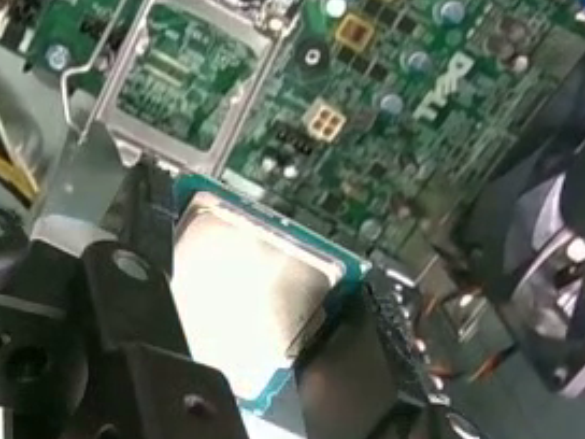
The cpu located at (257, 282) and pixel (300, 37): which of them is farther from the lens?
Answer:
pixel (300, 37)
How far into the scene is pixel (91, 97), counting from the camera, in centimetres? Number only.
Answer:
31.1
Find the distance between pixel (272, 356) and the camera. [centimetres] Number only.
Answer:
15.6
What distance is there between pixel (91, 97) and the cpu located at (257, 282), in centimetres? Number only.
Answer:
18.4
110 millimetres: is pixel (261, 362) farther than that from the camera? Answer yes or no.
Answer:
Yes.
